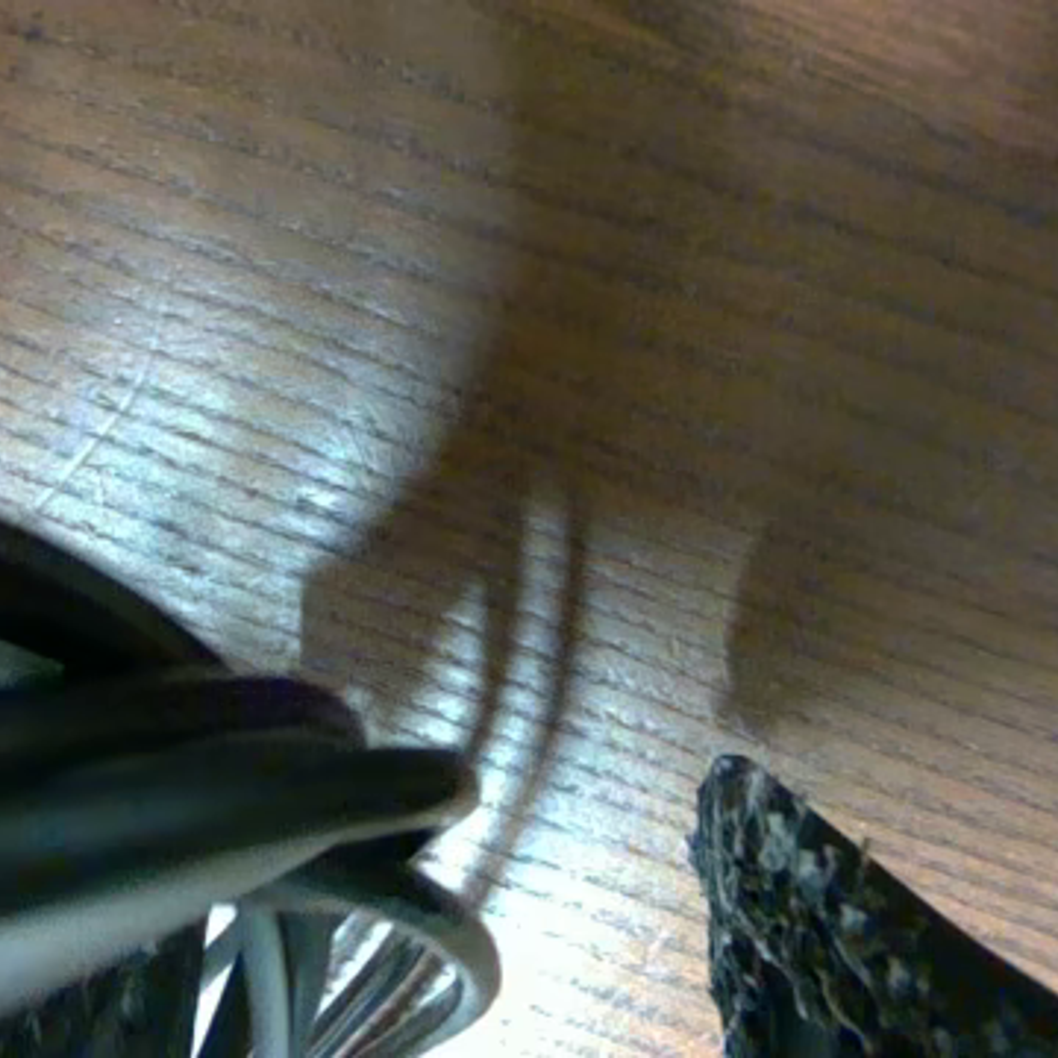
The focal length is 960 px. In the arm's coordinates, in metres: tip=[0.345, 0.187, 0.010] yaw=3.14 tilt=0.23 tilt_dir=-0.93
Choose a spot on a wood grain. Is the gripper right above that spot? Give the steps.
Wood grain: pixel (686, 380)
Where the gripper would land: (454, 780)
Offset right in the image ~ 0.023 m
Offset up in the image ~ 0.047 m
Image right, in the arm's axes = (cos(yaw), sin(yaw)) = (cos(3.14), sin(3.14)) = (-1.000, 0.002)
Image up, in the arm's axes = (-sin(yaw), cos(yaw)) = (-0.002, -1.000)
Move = offset right * image right + offset up * image up = 0.023 * (-1.000, 0.002) + 0.047 * (-0.002, -1.000) = (-0.023, -0.047) m
Goal = tip + move = (0.345, 0.187) + (-0.023, -0.047) = (0.322, 0.140) m
Length of the move = sqrt((-0.023)**2 + (-0.047)**2) = 0.052 m
Lined up (within 0.02 m)? 0.052 >= 0.02, so no
